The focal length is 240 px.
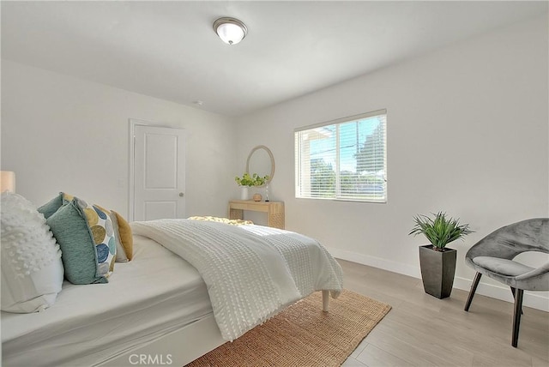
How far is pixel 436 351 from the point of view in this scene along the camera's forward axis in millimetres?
1440

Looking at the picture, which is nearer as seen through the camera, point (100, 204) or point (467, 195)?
point (467, 195)

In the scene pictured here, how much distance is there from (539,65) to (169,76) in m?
3.72

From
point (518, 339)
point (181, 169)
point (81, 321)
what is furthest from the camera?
point (181, 169)

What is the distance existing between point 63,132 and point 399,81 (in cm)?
416

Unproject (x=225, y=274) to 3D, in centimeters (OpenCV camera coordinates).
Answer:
(-24, 45, 116)

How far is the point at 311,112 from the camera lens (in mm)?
3600

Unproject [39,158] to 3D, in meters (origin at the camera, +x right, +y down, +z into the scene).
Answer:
(-2.80, -0.30, 2.83)

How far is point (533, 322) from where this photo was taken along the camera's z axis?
173 centimetres

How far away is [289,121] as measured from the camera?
12.8ft

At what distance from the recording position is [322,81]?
3162 millimetres

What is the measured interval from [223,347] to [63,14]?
2.81 m

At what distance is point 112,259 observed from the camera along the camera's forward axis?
1201 mm

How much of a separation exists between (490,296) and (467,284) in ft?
0.57

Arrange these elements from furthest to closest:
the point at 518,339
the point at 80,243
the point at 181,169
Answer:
the point at 181,169, the point at 518,339, the point at 80,243

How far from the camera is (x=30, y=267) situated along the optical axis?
859mm

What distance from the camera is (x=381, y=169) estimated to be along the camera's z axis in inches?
115

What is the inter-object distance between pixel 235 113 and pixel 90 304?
13.5ft

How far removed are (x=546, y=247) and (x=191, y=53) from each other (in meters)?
3.46

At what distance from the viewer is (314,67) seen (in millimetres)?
2770

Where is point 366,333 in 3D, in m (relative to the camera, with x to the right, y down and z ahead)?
(0.63, 1.02, 1.61)

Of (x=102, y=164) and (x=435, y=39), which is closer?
(x=435, y=39)

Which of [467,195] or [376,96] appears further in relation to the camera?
[376,96]
